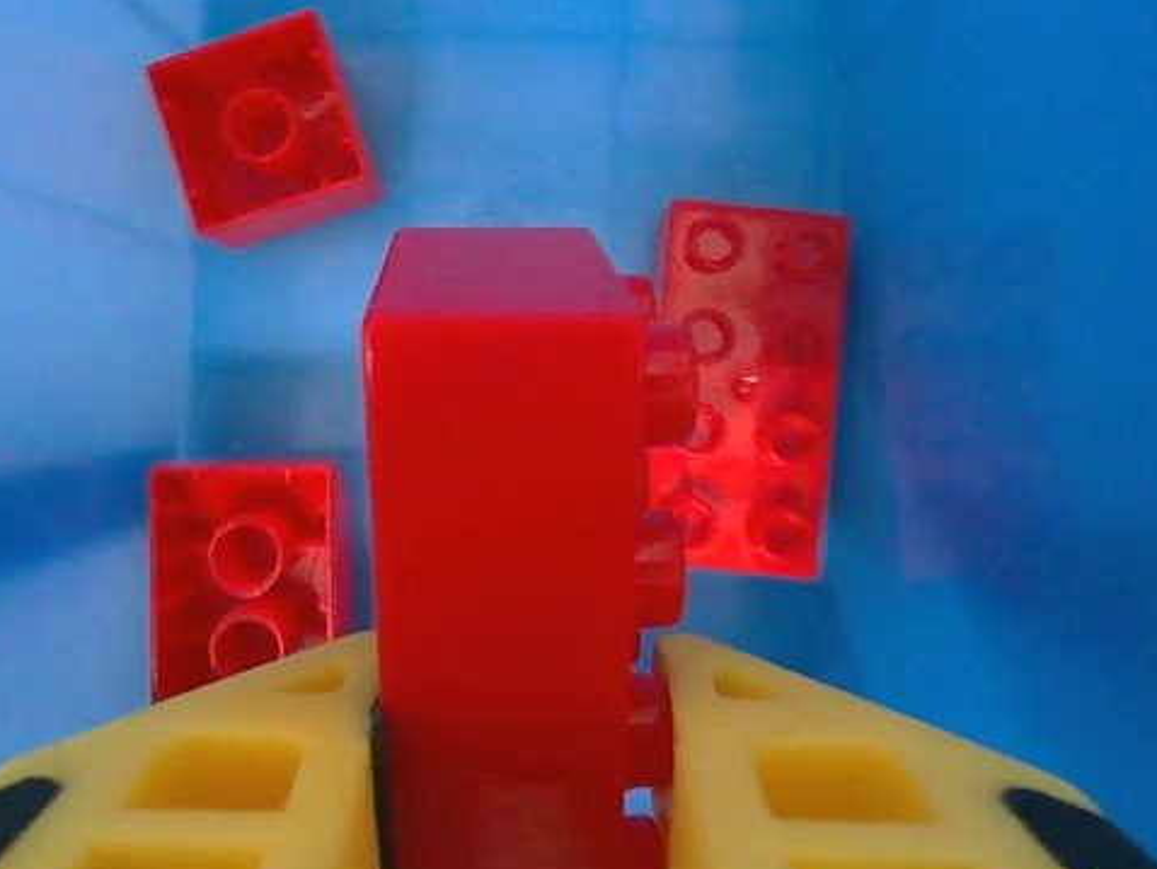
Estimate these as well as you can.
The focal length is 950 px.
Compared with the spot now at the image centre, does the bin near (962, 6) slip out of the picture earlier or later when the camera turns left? earlier
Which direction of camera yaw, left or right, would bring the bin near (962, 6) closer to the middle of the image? right
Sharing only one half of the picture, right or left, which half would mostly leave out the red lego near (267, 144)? right
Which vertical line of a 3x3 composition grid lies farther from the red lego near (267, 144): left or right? right
